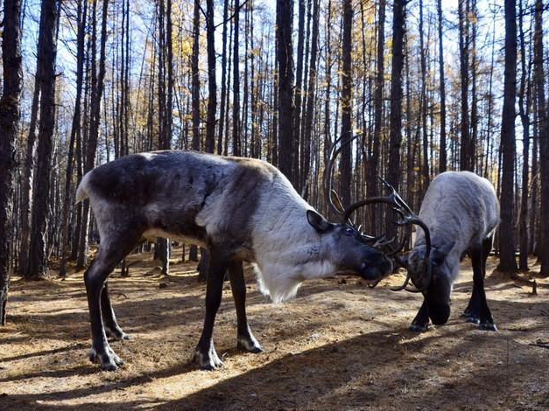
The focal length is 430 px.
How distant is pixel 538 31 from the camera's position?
1382 centimetres

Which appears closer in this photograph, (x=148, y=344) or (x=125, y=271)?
(x=148, y=344)

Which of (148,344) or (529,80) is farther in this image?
(529,80)

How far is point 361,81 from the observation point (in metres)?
20.9

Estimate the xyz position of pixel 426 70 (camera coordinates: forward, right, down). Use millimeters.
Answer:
(26349, 9308, -8269)

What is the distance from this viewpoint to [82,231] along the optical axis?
610 inches

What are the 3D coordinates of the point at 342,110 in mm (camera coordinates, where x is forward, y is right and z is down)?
(13437, 2130, -2966)

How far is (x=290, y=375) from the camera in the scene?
4173 millimetres

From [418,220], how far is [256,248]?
71.9 inches

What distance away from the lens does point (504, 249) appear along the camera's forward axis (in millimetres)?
12360

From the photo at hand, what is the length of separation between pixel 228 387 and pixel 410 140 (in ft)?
76.5

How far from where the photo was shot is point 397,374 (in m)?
4.22

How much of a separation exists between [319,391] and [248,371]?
84 centimetres

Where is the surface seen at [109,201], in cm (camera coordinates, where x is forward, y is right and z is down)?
(477, -183, -4)

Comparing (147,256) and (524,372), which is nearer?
(524,372)

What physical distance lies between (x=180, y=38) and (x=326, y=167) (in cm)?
1644

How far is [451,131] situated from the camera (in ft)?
85.5

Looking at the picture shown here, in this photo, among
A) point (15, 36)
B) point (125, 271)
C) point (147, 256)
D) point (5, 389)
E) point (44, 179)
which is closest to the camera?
point (5, 389)

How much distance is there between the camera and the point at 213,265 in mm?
4507

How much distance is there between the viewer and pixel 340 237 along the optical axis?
14.1ft

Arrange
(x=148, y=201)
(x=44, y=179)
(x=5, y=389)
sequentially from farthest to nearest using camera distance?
(x=44, y=179) > (x=148, y=201) > (x=5, y=389)

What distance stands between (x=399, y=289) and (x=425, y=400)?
1.18 m

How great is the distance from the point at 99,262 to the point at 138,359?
44.5 inches
